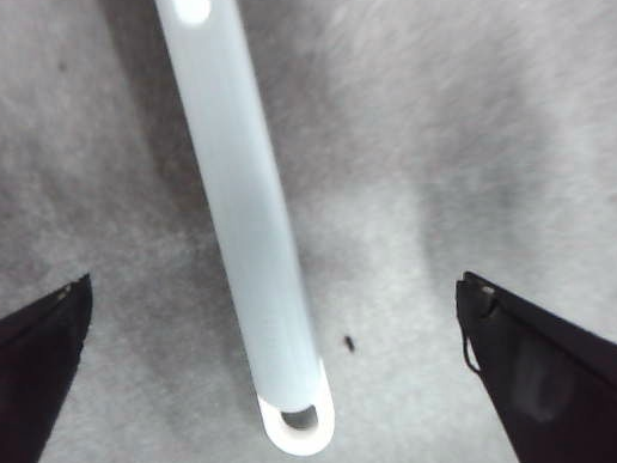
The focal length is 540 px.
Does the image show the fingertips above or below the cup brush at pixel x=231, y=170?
below
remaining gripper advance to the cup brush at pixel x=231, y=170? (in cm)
2.6 centimetres
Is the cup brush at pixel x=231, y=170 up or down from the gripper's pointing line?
up
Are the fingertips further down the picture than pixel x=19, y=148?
yes
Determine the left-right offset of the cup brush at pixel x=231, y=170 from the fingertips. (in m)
0.013 metres left
